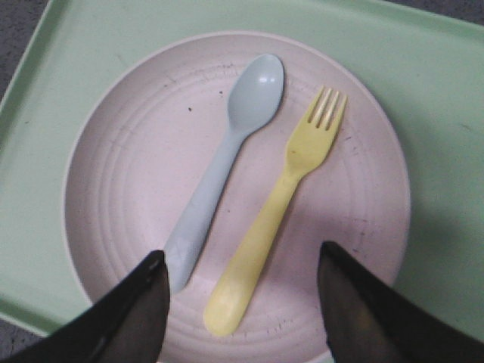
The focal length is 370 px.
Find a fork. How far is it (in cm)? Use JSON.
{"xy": [271, 227], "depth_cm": 21.8}
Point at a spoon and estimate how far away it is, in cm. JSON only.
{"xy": [219, 173], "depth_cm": 22.6}
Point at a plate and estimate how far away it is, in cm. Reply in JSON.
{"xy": [121, 189], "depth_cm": 23.5}
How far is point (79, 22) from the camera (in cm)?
26.4
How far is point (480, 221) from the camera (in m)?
0.218
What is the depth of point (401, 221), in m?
0.199
